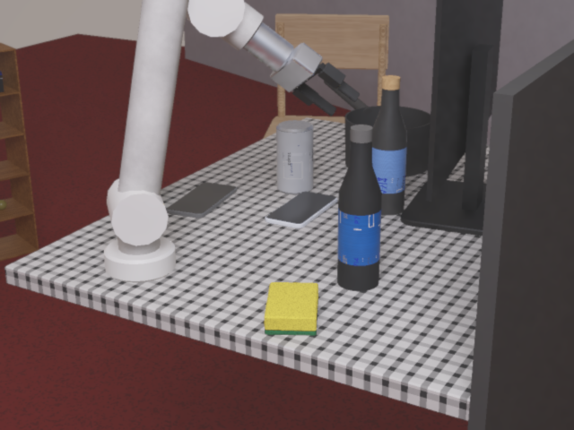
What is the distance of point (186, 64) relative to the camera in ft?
21.451

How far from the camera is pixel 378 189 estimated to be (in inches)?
50.31

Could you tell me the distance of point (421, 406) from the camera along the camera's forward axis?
1.097m

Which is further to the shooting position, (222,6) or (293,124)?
(293,124)

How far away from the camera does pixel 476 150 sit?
1535 mm

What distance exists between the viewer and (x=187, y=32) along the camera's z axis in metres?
6.598

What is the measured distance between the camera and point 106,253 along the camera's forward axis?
53.63 inches

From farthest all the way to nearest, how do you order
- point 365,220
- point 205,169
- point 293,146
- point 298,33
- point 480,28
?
point 298,33 > point 205,169 > point 293,146 > point 480,28 > point 365,220

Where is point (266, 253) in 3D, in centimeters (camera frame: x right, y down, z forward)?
(-3.1, 5.9, 144.2)

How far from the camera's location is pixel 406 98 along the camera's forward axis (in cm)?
499.5

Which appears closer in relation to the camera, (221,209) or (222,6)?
(222,6)

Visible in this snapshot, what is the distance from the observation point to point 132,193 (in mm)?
1310

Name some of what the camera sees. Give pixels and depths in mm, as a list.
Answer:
- can (294, 157): 1648 mm
- bottle (390, 148): 1537 mm

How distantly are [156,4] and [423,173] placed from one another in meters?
0.726

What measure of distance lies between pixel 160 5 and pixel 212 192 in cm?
49.7

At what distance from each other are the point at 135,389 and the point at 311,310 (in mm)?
1566

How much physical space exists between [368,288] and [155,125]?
37.4 cm

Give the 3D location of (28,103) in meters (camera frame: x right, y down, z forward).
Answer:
(-1.546, -0.667, 5.581)
